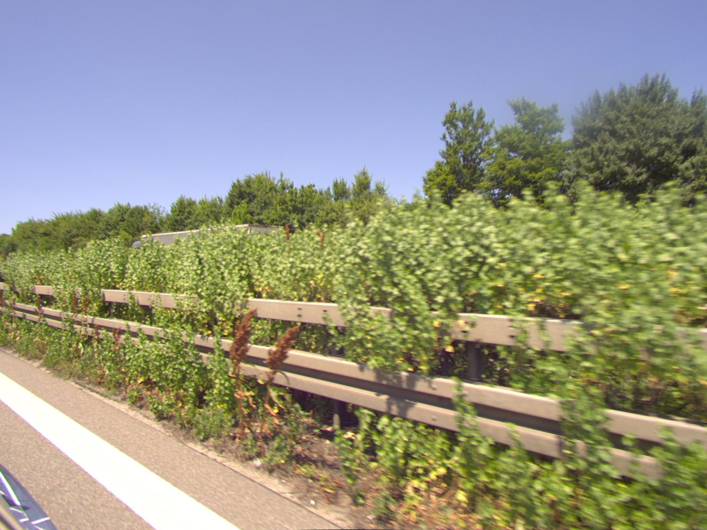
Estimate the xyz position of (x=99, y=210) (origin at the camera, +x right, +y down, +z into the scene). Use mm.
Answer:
(-45553, -9428, 78904)

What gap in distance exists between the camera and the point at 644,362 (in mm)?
2087

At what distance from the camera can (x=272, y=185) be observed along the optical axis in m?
47.6

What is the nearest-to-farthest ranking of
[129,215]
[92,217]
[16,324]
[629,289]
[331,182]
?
[629,289] → [16,324] → [331,182] → [129,215] → [92,217]

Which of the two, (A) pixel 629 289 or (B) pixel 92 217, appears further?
(B) pixel 92 217

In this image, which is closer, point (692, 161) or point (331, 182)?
point (692, 161)

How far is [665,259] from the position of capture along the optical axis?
7.54 feet

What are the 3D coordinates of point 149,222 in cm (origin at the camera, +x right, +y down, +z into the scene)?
(-2850, -574, 6162)

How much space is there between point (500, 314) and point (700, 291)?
39.3 inches

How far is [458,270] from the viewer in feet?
9.27

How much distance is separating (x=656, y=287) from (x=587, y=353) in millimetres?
485

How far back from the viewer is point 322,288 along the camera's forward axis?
4250mm

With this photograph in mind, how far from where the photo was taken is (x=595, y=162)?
22.9 m

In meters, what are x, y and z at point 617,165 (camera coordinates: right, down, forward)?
(13.28, -4.86, 22.19)

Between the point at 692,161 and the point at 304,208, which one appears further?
the point at 304,208

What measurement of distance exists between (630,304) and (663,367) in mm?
308

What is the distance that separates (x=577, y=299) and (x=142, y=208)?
7472 centimetres

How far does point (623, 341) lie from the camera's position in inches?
82.2

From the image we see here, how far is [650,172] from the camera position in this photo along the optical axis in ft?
71.3

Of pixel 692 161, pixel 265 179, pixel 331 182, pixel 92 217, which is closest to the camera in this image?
pixel 692 161

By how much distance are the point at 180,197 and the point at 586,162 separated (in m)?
47.6

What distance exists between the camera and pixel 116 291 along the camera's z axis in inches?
267

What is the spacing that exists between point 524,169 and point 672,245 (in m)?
26.1
